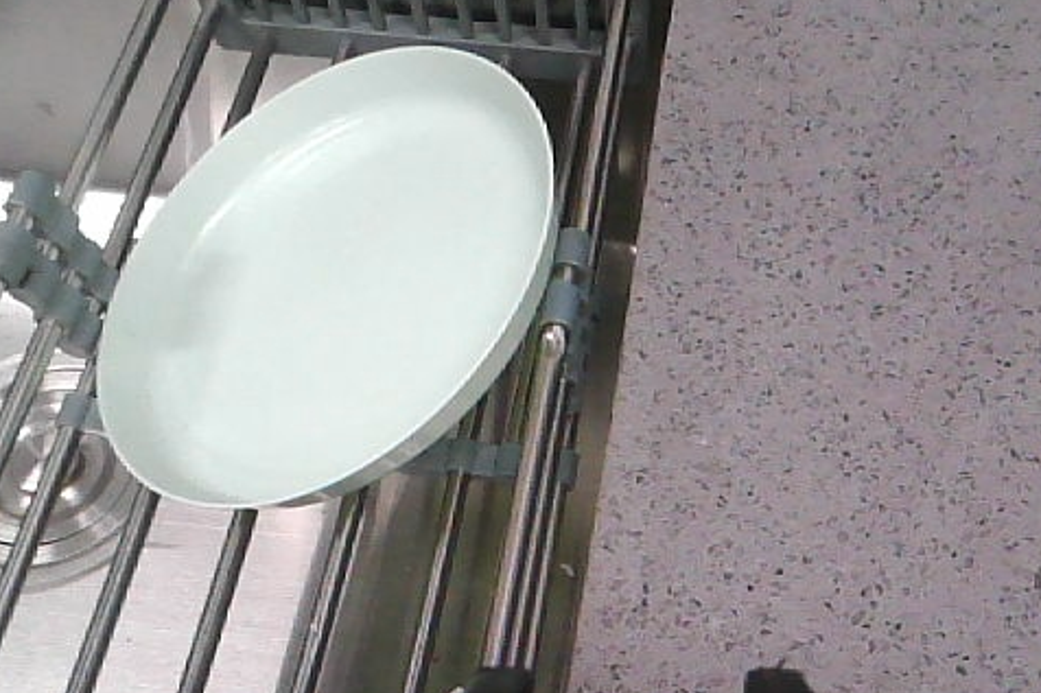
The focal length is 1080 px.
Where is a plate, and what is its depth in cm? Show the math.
Position in the image: (329, 291)
Opposite edges: (146, 483), (521, 86)
Size in the image = sqrt((521 - 146)^2 + (483 - 86)^2) = 546 px
Actual size: about 17.8 cm
Distance from the camera = focal length * actual size / size in the image = 1080 * 17.8 / 546 = 35.2 cm
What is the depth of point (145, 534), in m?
0.364
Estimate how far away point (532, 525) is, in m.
0.318
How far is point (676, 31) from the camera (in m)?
0.380
